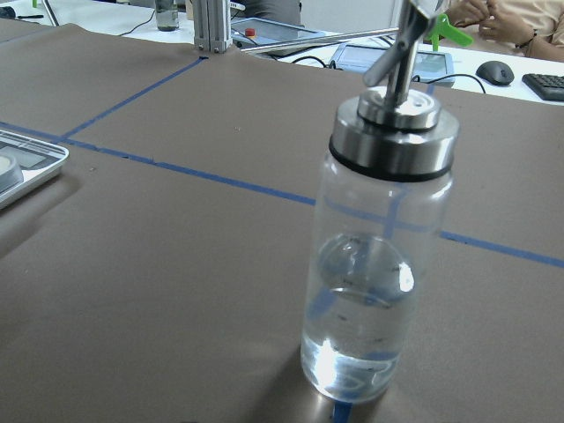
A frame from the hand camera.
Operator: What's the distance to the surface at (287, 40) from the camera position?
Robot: 44.4in
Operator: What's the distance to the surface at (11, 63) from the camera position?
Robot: 27.1in
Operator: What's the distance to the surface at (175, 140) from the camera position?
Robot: 19.4in
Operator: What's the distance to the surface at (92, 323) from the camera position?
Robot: 10.9in
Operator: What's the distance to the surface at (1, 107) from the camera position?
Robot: 21.5in
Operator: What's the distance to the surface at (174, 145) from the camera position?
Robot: 19.0in
